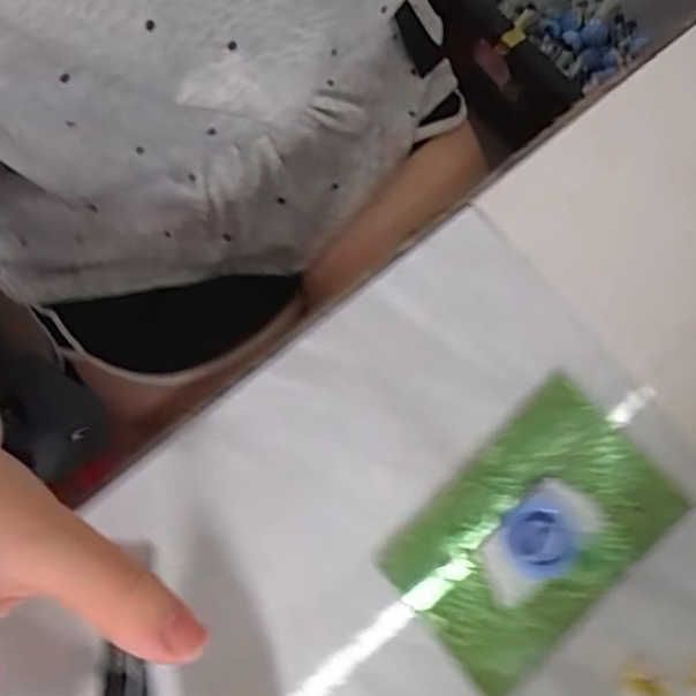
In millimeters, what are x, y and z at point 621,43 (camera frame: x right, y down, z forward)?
(301, -336, 795)

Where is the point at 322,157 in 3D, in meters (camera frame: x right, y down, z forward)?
(-0.016, -0.117, 0.442)

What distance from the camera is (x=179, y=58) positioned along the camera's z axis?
0.31m

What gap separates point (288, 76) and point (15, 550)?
0.800ft

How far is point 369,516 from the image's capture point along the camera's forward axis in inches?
10.53

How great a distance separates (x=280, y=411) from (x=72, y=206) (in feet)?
0.79

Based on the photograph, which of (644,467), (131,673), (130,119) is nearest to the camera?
(131,673)

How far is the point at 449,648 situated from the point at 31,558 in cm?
14.5

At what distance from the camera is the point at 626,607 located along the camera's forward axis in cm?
26.2

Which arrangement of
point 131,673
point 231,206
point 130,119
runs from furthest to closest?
point 231,206 → point 130,119 → point 131,673

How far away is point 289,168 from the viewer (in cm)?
43.0

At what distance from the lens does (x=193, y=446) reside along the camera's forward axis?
270mm

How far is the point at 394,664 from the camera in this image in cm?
25.5

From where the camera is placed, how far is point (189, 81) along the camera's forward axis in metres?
0.32

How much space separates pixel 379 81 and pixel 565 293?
0.745 ft

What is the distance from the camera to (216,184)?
411mm

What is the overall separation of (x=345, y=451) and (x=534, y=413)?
0.07 meters

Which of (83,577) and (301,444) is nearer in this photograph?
(83,577)

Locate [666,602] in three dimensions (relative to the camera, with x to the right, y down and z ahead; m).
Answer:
(0.117, 0.093, 0.264)

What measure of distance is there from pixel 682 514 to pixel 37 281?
38.6 centimetres

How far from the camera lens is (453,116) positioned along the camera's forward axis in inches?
19.44

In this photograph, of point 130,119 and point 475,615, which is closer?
point 475,615

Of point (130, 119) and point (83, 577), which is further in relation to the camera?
point (130, 119)
